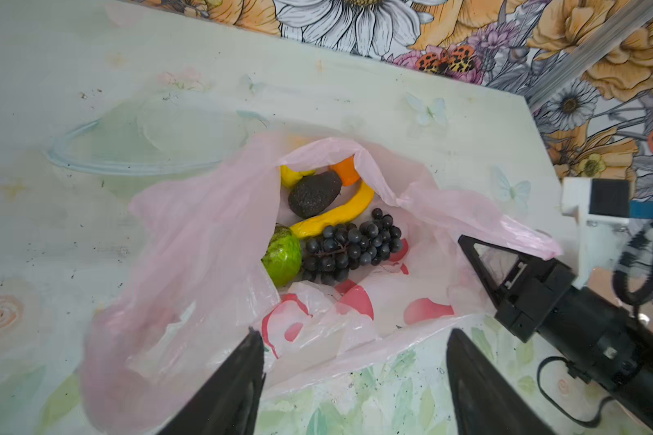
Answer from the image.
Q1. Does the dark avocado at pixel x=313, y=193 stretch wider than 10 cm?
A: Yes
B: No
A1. B

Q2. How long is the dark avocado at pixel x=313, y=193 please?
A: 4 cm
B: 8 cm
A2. B

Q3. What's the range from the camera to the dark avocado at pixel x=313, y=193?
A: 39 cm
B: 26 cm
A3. A

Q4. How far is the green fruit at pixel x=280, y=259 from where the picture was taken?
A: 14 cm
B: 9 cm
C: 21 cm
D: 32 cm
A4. D

